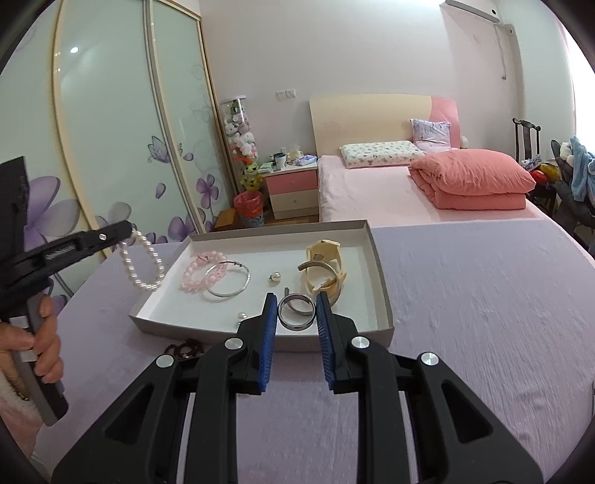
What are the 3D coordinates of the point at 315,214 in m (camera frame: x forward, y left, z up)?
(2.023, -0.161, 0.246)

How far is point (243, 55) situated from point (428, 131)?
1.85 m

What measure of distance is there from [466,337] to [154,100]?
1.74 m

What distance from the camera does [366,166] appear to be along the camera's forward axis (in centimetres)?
160.9

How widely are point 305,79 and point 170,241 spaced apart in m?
1.75

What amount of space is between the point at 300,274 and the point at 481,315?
0.25m

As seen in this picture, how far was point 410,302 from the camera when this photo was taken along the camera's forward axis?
24.0cm

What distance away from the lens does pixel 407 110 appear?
1.68 m

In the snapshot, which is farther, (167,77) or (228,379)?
(167,77)

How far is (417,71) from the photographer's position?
58.94 inches

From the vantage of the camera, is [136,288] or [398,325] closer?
[398,325]

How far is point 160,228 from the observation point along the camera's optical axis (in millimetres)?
1193

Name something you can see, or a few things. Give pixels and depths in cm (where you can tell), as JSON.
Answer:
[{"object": "silver bangle", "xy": [229, 284]}, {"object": "silver ring", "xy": [296, 311]}, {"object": "shallow grey tray", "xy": [383, 298], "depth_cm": 23.1}, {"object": "yellow watch", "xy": [333, 250], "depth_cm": 30.8}, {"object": "pink bead bracelet", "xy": [203, 270]}]

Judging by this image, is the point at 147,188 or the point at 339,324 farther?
the point at 147,188

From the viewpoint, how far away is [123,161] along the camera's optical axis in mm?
886

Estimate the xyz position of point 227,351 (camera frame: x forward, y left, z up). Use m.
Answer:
(0.072, 0.025, -0.039)

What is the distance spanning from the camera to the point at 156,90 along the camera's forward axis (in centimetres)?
103.6

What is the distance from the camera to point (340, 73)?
5.369 ft
